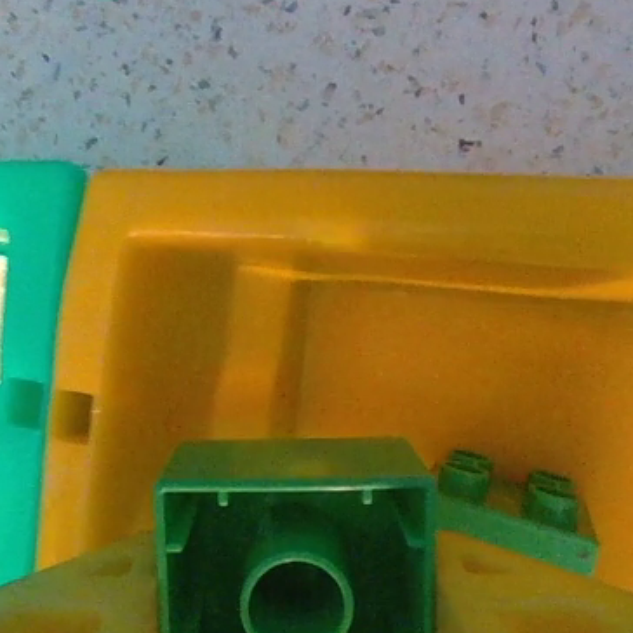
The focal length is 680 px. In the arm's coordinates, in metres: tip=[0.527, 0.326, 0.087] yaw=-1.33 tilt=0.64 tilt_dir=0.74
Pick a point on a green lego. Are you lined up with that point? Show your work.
Green lego: at (298, 543)
Going straight down, the gripper lands at: (297, 567)
Gap right in the image ≈ 0.006 m
Gap up in the image ≈ 0.008 m
Image right, in the arm's axes = (cos(yaw), sin(yaw)) = (cos(-1.33), sin(-1.33)) = (0.238, -0.971)
Image up, in the arm's axes = (-sin(yaw), cos(yaw)) = (0.971, 0.238)
Move = gap right · image right + gap up · image up = 0.006 · (0.238, -0.971) + 0.008 · (0.971, 0.238) = (0.009, -0.004) m
Goal = tip + move = (0.527, 0.326) + (0.009, -0.004) = (0.536, 0.322) m
Length of the move = √(0.009² + (-0.004)²) = 0.010 m
Lined up (within 0.02 m)? 0.010 < 0.02, so yes
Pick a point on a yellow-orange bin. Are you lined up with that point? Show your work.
Yellow-orange bin: at (630, 338)
Going straight down, the gripper lands at: (297, 567)
Gap right in the image ≈ 0.049 m
Gap up in the image ≈ 0.033 m
Image right, in the arm's axes = (cos(yaw), sin(yaw)) = (cos(-1.33), sin(-1.33)) = (0.238, -0.971)
Image up, in the arm's axes = (-sin(yaw), cos(yaw)) = (0.971, 0.238)
Move = gap right · image right + gap up · image up = 0.049 · (0.238, -0.971) + 0.033 · (0.971, 0.238) = (0.044, -0.040) m
Goal = tip + move = (0.527, 0.326) + (0.044, -0.040) = (0.571, 0.286) m
Length of the move = √(0.044² + (-0.040)²) = 0.059 m
Lined up (within 0.02 m)? 0.059 ≥ 0.02, so no
